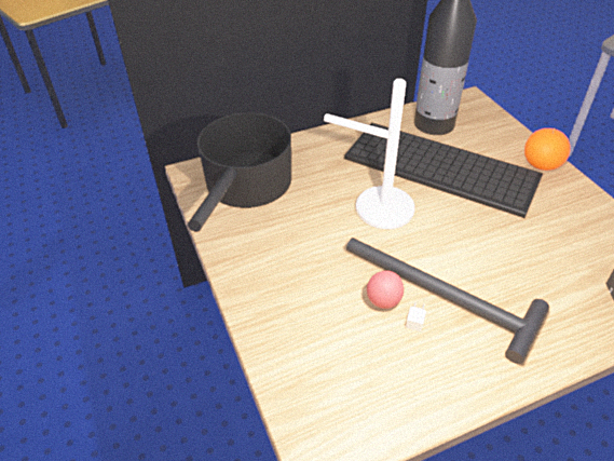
Give the depth of the charger at (415,319) relative to the camera. Give it in centimetres. No need to be exact. Number only.
82
Say the depth of the pot at (243,150). Give it in centimetres. No need to be exact. Number only.
113
Work out whether the hammer at (464,299) or the keyboard at (451,171) is the more distant one.
keyboard
Q: distance between the hammer at (464,299) and the charger at (415,319)? Give it in centimetres. No need to be exact. Number only.
8
I need to know which of point (366,195) and point (173,19) is farther from the camera.
point (173,19)
